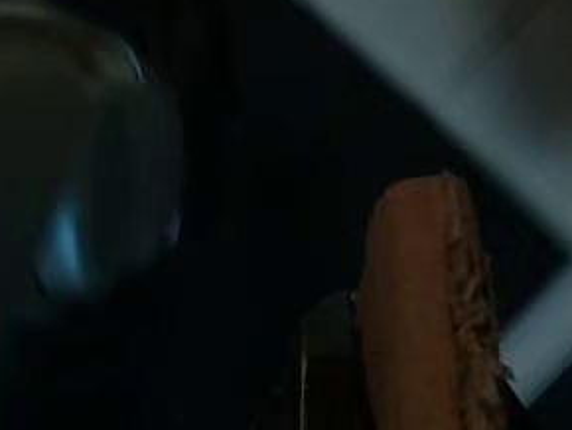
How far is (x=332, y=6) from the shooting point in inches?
25.62

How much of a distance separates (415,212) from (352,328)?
0.015 metres

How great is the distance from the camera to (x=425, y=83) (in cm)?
66.7

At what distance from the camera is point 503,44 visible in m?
0.665

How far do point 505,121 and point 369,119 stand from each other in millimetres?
146

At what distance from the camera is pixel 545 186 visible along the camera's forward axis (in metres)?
0.659

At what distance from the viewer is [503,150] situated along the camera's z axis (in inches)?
26.87

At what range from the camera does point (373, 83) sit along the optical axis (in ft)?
1.974

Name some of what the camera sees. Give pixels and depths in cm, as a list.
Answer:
- brown cardboard scrap (438, 427): 6.9 cm

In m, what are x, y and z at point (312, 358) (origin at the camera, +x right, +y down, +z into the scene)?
(0.003, 0.015, 0.083)

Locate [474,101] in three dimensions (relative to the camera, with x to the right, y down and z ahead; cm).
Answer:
(16.0, -9.6, 67.3)

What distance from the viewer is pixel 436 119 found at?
613 mm

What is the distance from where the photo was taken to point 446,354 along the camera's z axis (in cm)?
7.2
